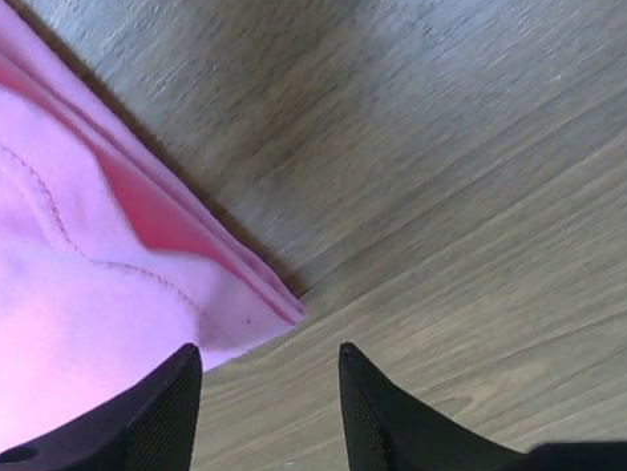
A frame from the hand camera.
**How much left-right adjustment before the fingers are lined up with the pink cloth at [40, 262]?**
left: 6.1 centimeters

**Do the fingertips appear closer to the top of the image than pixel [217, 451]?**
yes

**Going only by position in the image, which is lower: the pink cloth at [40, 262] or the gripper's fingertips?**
the gripper's fingertips

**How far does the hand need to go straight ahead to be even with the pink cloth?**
1.6 centimeters

